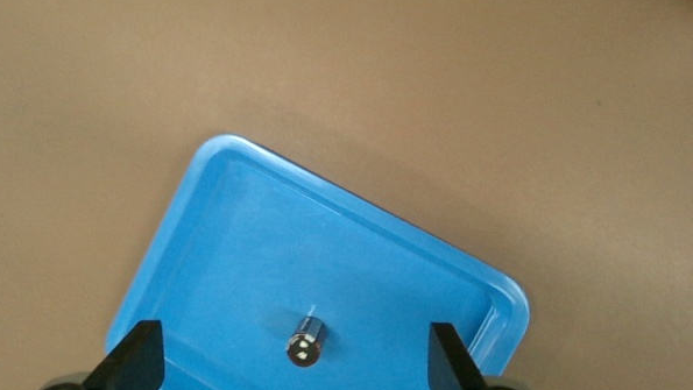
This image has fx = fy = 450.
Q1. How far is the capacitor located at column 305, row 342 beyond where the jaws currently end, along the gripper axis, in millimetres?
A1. Around 217 millimetres to go.

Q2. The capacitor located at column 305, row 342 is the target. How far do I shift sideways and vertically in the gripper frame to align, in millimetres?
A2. Move 6 millimetres left and 101 millimetres down.

